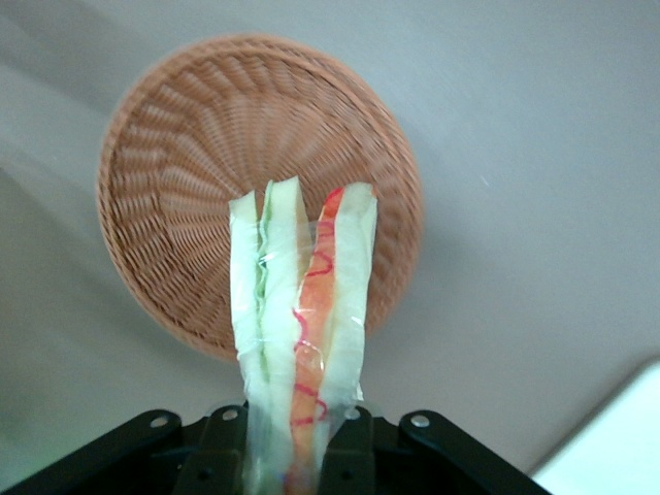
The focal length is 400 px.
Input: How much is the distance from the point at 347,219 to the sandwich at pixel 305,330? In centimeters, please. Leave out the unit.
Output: 4.1
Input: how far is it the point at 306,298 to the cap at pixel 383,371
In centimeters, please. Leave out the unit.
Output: No cap in this image
